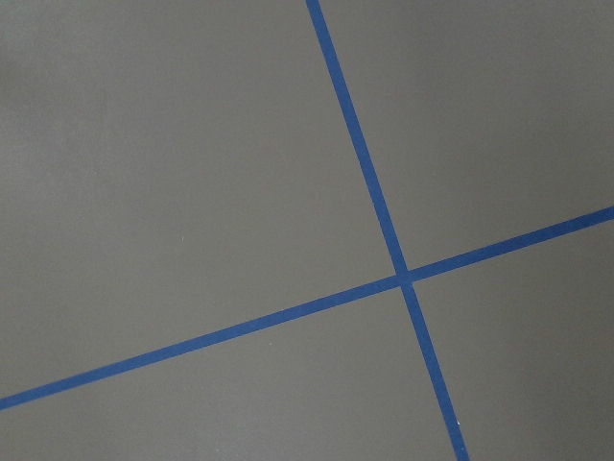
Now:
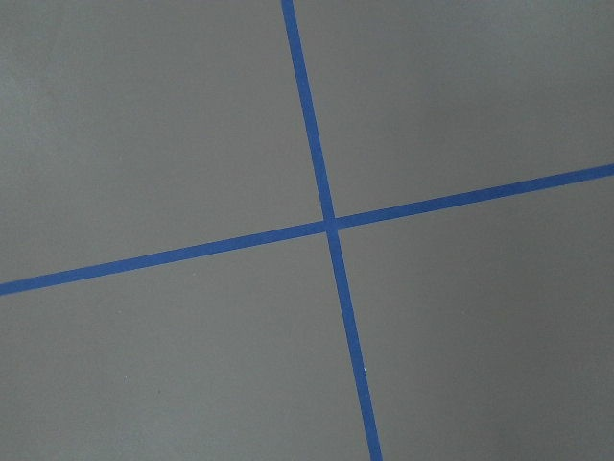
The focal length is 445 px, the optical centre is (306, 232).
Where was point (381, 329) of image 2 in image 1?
[470, 380]
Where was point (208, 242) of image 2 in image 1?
[280, 310]
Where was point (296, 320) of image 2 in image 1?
[380, 379]
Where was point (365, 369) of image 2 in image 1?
[457, 422]
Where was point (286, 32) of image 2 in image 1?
[332, 83]
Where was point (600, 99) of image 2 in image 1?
out of view
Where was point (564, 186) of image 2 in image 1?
out of view
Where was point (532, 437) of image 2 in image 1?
out of view
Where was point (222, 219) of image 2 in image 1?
[291, 285]
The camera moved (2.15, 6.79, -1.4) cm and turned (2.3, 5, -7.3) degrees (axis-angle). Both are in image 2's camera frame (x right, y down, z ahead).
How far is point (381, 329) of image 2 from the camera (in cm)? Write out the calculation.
In image 1: (470, 380)
Lens distortion: small
Without the rotation = (470, 380) rotated by (-2.3, -5, 7.3) degrees = (409, 413)
Parallax in y = 413 − 329 = 84 px
Pixels from centre = 413 − 232 = 181 px
Depth = (focal length × move down − pixels from centre × move ahead) ÷ parallax = (445 × 6.79 − 181 × (-1.4)) ÷ 84 = (3021.55 − (-253.4)) ÷ 84 = 3274.95 ÷ 84 = 39.0 cm
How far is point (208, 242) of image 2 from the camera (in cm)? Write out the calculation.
In image 1: (280, 310)
Lens distortion: small
Without the rotation = (280, 310) rotated by (-2.3, -5, 7.3) degrees = (229, 323)
Parallax in y = 323 − 242 = 81 px
Pixels from centre = 323 − 232 = 91 px
Depth = (focal length × move down − pixels from centre × move ahead) ÷ parallax = (445 × 6.79 − 91 × (-1.4)) ÷ 81 = (3021.55 − (-127.4)) ÷ 81 = 3148.95 ÷ 81 = 38.9 cm
